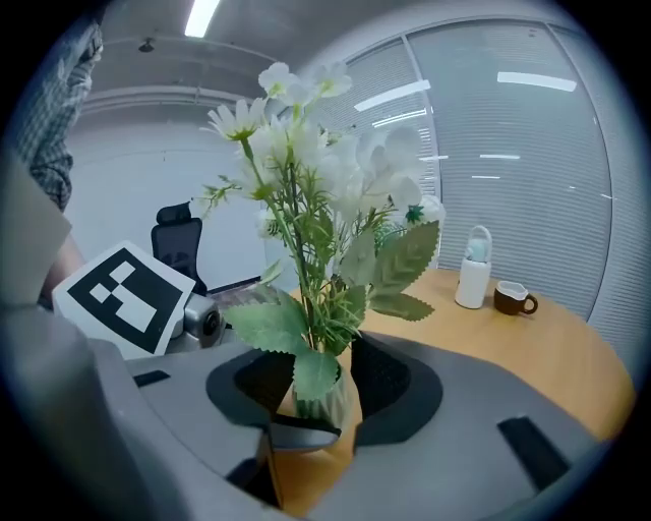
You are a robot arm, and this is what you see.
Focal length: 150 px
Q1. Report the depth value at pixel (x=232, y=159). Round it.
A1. 180 cm

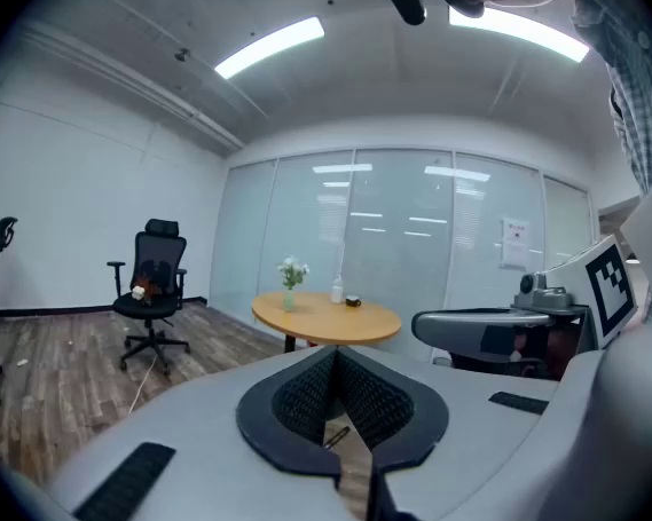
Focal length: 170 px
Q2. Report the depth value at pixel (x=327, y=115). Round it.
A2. 192 cm

